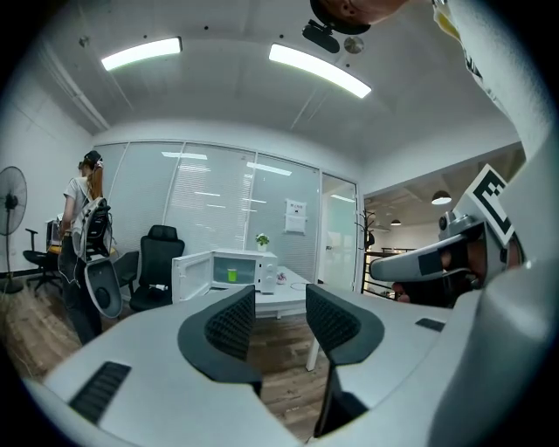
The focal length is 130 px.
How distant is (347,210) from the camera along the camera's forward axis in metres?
2.473

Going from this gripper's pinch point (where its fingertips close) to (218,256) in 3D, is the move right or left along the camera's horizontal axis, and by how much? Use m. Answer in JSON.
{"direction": "left", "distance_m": 0.428}

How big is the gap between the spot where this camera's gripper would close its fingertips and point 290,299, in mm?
819

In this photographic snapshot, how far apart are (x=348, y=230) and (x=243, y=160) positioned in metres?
2.264

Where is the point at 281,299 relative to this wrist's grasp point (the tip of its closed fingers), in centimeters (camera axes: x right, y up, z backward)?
(-0.2, -46.0, -66.9)

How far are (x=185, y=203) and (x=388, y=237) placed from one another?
12.525 feet

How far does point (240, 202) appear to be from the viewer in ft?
5.908

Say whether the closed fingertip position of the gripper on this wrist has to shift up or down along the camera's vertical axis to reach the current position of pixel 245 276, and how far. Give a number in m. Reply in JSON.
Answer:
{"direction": "down", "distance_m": 0.340}

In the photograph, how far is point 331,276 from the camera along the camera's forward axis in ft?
7.176

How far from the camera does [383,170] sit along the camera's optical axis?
2203 millimetres

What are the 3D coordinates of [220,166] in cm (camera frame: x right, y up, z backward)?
(-88.7, 80.7, -176.4)

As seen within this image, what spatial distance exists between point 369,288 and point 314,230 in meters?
1.650

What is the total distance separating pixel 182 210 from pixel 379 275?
6.653ft

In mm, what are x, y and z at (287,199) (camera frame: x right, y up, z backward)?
(110, 335, -2029)

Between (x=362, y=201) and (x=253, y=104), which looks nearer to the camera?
(x=253, y=104)

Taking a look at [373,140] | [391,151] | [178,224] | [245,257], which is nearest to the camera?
[245,257]

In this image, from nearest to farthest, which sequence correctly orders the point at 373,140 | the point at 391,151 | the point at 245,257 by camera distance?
the point at 245,257
the point at 391,151
the point at 373,140

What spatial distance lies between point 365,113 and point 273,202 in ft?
9.048

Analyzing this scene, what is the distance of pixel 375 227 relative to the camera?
246.7 centimetres

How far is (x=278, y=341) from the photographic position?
1.162 meters

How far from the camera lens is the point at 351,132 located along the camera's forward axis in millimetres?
2572

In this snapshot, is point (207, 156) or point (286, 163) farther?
point (286, 163)

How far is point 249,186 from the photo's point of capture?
186.7cm

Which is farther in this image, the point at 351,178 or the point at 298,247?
the point at 351,178

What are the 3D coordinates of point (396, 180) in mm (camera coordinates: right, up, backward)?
(2126, 745, -1894)

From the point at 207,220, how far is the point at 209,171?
0.715 m

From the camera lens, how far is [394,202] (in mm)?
2483
